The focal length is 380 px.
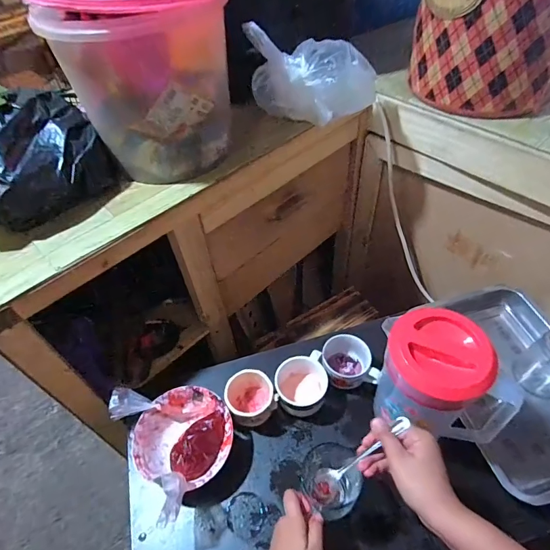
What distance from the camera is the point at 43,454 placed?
1.44 meters

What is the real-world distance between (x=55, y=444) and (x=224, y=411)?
3.655ft

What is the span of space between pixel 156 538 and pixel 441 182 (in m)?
0.81

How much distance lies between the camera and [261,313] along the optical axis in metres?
1.03

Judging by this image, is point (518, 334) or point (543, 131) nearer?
point (543, 131)

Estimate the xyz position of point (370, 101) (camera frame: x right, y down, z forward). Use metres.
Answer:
(0.181, -0.331, 0.731)

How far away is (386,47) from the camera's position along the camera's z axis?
110.3cm

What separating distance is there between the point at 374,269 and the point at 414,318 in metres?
0.58

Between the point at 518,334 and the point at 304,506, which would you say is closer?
the point at 304,506

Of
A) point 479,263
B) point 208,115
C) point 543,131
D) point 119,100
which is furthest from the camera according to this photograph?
point 479,263

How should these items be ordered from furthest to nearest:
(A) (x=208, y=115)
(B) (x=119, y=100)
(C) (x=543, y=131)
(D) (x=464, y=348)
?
(C) (x=543, y=131) > (A) (x=208, y=115) > (B) (x=119, y=100) > (D) (x=464, y=348)

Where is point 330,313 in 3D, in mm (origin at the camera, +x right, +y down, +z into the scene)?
(132, 93, 920)

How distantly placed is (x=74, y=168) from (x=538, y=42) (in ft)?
2.41

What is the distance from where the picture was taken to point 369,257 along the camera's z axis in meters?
1.07

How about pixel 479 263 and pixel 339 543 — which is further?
pixel 479 263

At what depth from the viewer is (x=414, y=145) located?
0.79m

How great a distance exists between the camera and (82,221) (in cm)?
58.3

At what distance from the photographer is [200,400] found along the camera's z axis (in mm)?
651

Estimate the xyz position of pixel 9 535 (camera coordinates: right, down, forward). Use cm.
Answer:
(-86.5, 84.8, 125.0)

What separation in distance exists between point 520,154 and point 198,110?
535mm

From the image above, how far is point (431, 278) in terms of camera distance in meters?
0.97

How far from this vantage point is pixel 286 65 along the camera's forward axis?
636 millimetres

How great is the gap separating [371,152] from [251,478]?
2.350ft
